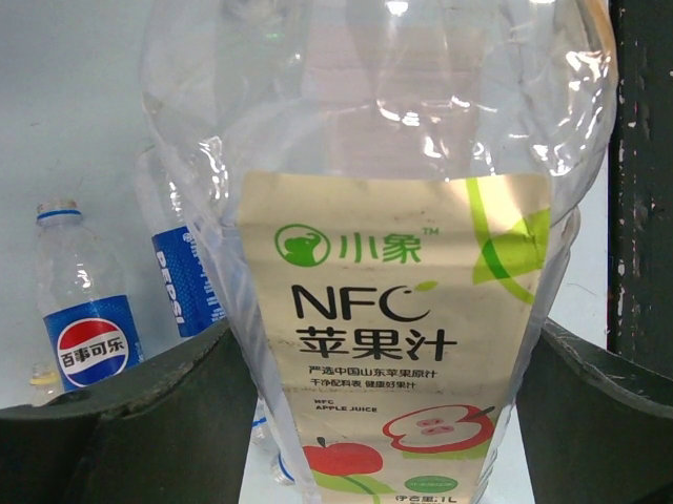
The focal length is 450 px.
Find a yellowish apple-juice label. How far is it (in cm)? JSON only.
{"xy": [395, 263], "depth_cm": 7.9}
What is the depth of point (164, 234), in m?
0.312
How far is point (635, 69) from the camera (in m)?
0.289
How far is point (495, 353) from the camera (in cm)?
9.5
